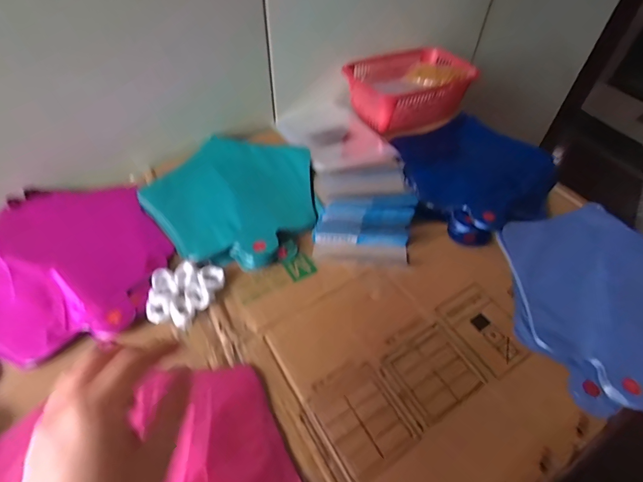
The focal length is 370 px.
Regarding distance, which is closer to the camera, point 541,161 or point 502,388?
point 502,388

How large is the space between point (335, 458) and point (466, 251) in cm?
28.8

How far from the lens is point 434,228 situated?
49.6cm

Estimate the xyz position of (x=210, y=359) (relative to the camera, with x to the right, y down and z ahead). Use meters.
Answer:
(-0.110, 0.117, 0.370)

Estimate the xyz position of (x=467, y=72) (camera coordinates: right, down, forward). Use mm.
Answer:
(262, -304, 671)

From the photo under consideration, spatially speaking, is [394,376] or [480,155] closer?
[394,376]

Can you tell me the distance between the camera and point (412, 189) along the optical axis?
0.535 meters

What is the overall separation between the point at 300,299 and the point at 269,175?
216mm

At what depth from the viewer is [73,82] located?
615mm

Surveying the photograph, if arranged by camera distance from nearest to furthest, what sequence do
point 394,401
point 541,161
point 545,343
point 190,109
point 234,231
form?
point 394,401, point 545,343, point 234,231, point 541,161, point 190,109

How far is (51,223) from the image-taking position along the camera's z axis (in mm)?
488

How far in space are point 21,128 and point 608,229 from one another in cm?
90.2

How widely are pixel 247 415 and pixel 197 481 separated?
0.060 metres

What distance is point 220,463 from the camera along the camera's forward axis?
30.1 centimetres

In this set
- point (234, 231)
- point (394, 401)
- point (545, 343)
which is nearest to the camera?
point (394, 401)

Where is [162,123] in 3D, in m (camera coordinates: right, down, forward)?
(-0.290, -0.215, 0.681)

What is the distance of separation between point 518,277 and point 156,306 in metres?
0.413

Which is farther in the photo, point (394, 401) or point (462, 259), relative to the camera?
point (462, 259)

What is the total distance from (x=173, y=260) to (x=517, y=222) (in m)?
0.443

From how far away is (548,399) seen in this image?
1.181ft

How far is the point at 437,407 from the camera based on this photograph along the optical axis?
0.351 meters

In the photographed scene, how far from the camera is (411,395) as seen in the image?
35.5 centimetres

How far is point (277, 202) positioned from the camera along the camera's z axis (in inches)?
19.90
